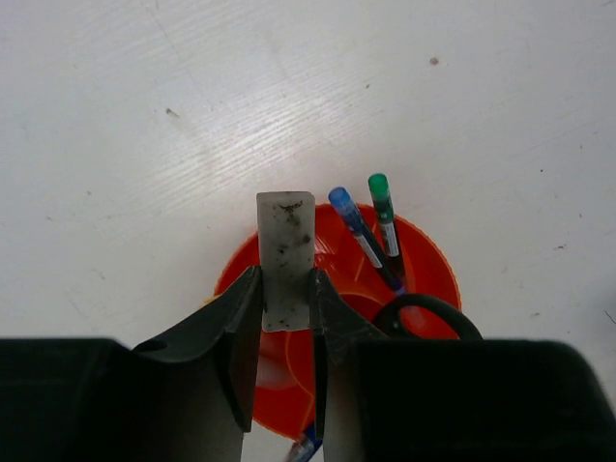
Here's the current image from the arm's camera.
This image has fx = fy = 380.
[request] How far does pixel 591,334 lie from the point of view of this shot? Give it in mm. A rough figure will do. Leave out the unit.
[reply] 340
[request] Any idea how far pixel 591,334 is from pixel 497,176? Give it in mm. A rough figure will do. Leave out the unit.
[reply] 172
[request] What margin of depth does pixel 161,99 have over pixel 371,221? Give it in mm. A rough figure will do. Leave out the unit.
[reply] 70
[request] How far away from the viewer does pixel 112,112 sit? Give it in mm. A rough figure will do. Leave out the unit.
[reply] 280
